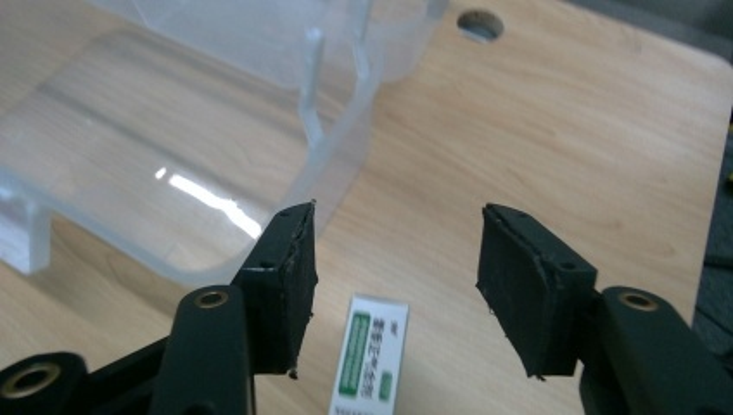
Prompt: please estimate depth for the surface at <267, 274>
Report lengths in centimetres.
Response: 7.2 centimetres.

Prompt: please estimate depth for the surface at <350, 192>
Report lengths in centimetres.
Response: 30.6 centimetres.

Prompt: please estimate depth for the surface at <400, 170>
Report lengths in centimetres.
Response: 31.6 centimetres.

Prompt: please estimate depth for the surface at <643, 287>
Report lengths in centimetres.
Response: 27.7 centimetres.

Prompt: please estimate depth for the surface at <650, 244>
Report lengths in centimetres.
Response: 29.2 centimetres.

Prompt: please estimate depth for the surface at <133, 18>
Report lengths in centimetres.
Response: 38.6 centimetres.

